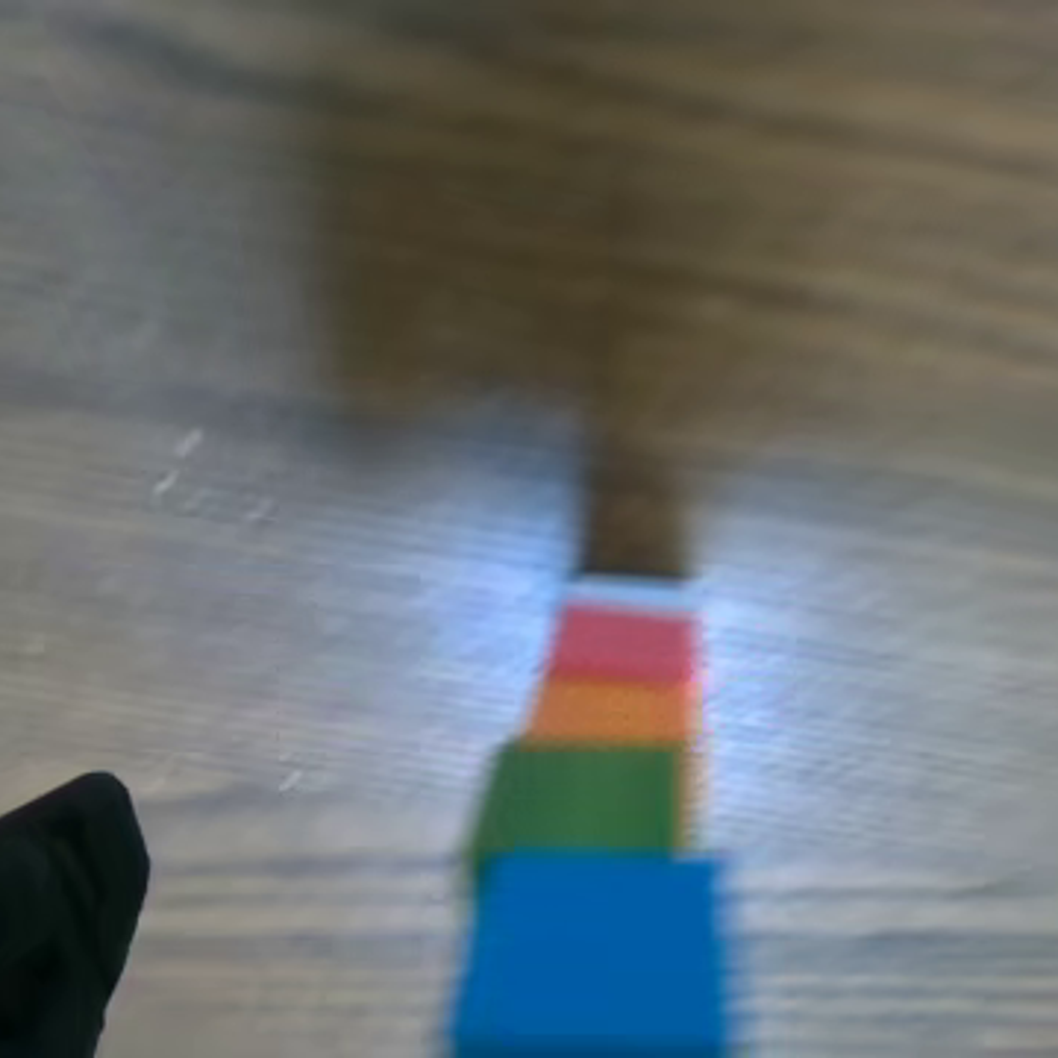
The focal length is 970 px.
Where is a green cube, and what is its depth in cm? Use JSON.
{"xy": [580, 797], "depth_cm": 12.3}
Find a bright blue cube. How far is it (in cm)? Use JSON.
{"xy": [598, 953], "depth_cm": 9.7}
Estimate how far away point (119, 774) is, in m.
0.224
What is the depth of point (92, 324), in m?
0.196
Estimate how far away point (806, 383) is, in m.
0.193
